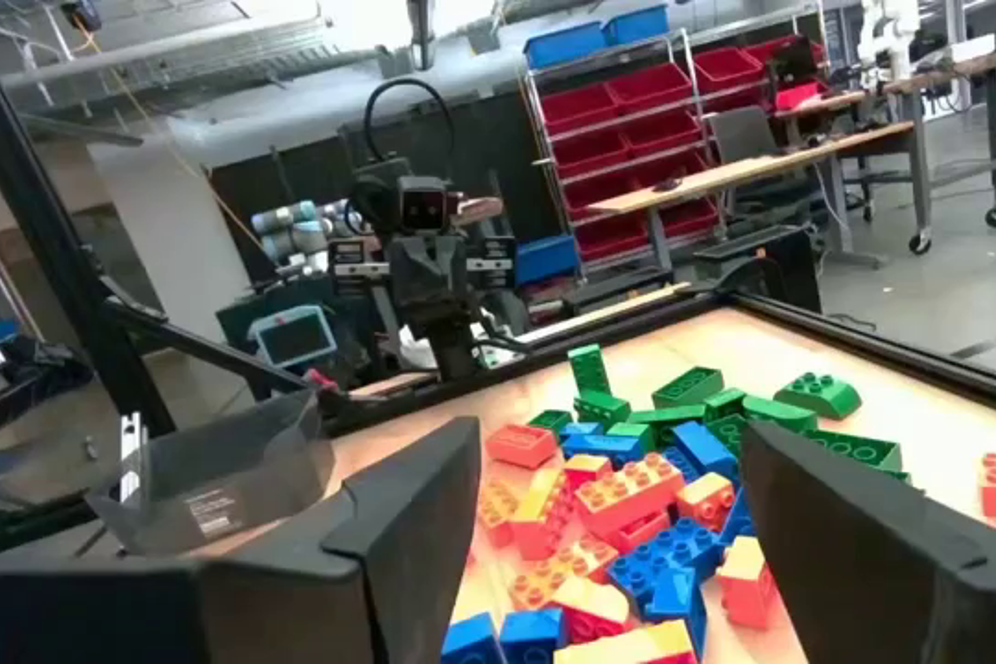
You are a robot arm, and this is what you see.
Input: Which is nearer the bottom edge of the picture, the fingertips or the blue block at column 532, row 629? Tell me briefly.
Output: The blue block at column 532, row 629 is nearer the bottom of the picture than the fingertips.
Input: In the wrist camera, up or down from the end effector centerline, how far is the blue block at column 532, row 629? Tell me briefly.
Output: A correction of 0.188 m down.
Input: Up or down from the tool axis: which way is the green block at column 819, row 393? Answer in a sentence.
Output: Move the gripper down.
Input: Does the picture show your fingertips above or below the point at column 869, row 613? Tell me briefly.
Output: In the picture, the fingertips are above the point at column 869, row 613.
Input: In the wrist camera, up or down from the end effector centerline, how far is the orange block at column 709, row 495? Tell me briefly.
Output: A correction of 0.165 m down.
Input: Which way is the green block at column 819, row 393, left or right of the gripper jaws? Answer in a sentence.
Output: That's right.
